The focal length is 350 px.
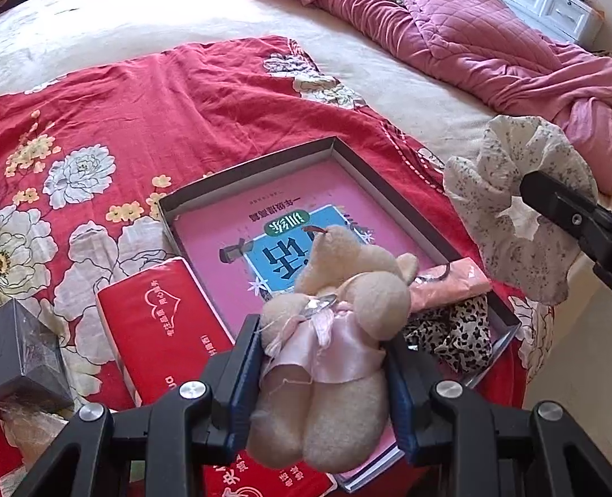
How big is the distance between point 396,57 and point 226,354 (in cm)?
78.0

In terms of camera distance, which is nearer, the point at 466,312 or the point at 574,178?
the point at 574,178

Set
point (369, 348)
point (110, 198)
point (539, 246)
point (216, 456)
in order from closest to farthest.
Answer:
point (216, 456) → point (369, 348) → point (539, 246) → point (110, 198)

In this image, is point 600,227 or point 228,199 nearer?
point 600,227

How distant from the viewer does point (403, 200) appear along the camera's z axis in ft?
1.190

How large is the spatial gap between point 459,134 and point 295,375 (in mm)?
540

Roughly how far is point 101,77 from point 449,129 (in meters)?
0.616

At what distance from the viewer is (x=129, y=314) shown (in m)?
0.194

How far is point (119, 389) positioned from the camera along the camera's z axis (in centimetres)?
23.8

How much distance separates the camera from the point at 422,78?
630mm

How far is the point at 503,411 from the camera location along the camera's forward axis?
0.070 metres

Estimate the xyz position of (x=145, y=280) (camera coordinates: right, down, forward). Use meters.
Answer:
(-0.106, 0.021, 0.211)

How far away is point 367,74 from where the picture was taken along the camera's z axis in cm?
60.6

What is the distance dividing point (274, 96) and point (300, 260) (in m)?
0.264

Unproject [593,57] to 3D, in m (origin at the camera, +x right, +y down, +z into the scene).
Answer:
(0.734, -0.486, 0.557)

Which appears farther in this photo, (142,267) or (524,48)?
(524,48)

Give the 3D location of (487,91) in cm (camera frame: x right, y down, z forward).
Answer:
(36.3, -31.5, 57.9)

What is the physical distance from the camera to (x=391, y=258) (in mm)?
136

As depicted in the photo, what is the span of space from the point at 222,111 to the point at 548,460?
1.637 feet

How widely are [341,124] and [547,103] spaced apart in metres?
0.467

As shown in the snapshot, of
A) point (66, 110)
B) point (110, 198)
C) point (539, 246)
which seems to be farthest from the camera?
point (66, 110)

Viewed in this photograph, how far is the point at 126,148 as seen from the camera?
1.313 ft

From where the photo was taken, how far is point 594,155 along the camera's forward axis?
1.596 feet
